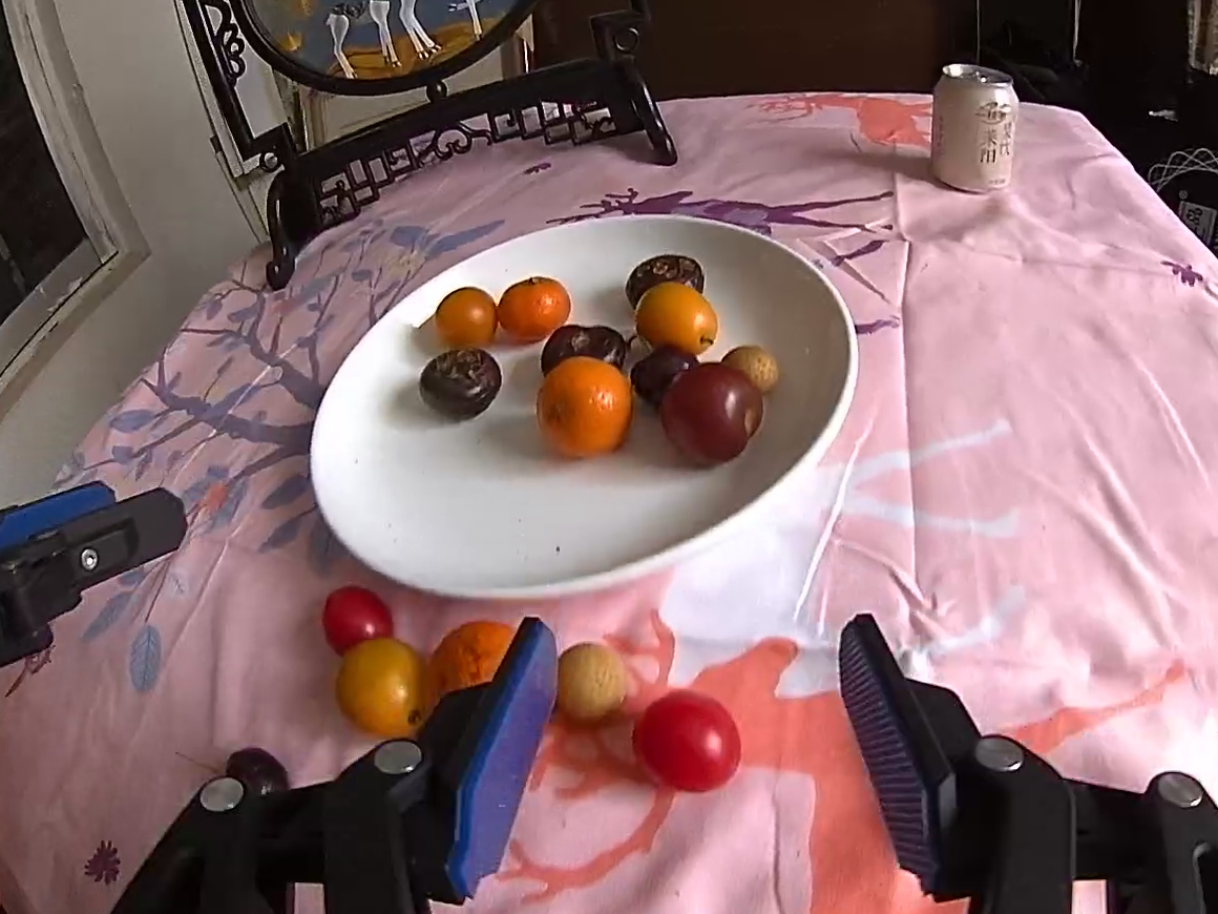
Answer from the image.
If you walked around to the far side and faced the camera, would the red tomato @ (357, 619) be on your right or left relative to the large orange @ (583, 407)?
right

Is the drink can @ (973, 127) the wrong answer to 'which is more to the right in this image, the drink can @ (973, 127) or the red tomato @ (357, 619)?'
no

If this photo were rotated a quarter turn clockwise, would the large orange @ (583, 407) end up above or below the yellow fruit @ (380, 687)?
below

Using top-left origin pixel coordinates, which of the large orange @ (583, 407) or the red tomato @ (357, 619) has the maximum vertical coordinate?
the red tomato

